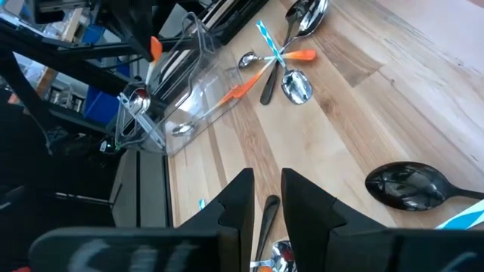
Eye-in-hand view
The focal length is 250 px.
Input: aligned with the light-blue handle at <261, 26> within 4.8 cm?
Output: no
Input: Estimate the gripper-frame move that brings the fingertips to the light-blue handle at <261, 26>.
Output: right: 1.6 cm, up: 8.4 cm and forward: 34.6 cm
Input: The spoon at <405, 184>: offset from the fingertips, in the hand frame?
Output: right: 12.8 cm, down: 5.7 cm and forward: 8.6 cm
